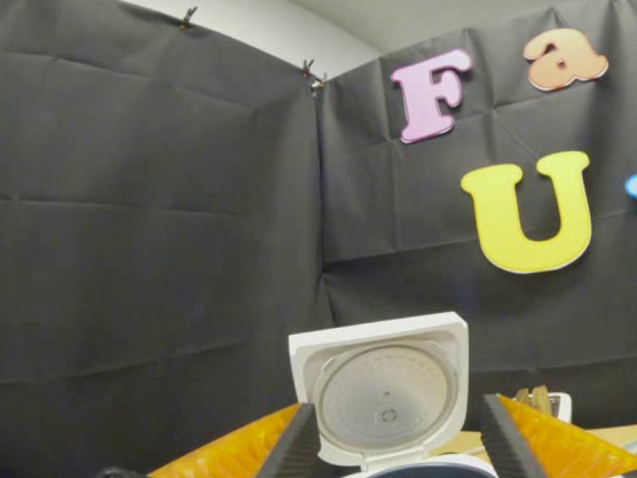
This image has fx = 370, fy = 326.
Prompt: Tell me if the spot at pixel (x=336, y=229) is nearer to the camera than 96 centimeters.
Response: No

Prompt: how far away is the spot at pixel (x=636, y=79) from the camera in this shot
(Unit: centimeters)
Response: The spot at pixel (x=636, y=79) lies at roughly 60.0 centimeters from the camera.

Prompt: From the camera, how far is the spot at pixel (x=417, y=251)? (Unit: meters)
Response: The spot at pixel (x=417, y=251) has a depth from the camera of 1.039 meters.

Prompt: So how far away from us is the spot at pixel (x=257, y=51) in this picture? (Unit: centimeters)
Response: Along the camera's viewing axis, the spot at pixel (x=257, y=51) is 132.2 centimeters out.

